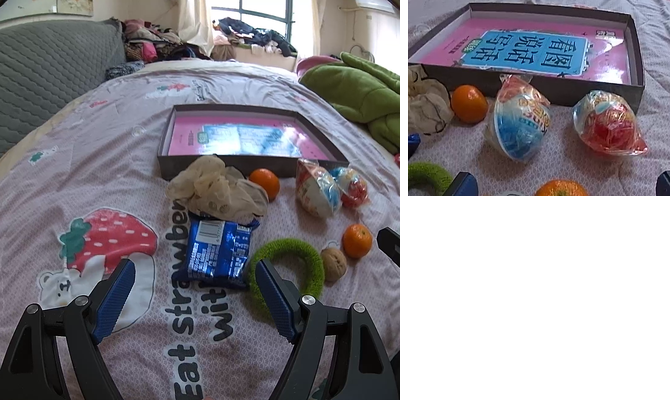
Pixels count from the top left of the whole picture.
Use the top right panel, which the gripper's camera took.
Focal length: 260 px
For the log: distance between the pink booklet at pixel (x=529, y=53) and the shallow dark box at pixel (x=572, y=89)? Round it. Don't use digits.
five inches
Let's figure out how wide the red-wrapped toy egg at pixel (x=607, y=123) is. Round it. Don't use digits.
two inches
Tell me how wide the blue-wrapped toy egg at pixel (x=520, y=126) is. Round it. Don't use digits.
two inches
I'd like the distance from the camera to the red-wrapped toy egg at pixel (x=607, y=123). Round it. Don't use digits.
eight inches
